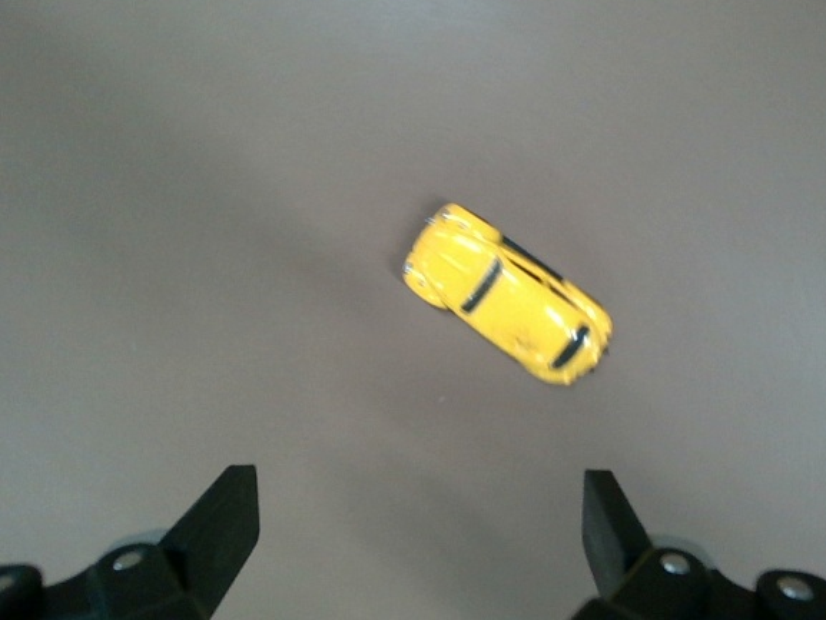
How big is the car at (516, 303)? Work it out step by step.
Actual size ≈ 10.5 cm
Endpoints: (419, 236), (599, 360)
Size in the image = sqrt((599 - 419)^2 + (360 - 236)^2) = 219 px
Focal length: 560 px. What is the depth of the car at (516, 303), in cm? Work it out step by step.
Depth = focal length * actual size / size in the image = 560 * 10.5 / 219 = 26.8 cm
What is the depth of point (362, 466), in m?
0.30
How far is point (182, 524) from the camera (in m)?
0.12
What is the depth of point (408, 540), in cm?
30.5
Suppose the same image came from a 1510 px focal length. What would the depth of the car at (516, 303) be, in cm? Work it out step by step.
Depth = focal length * actual size / size in the image = 1510 * 10.5 / 219 = 72.4 cm
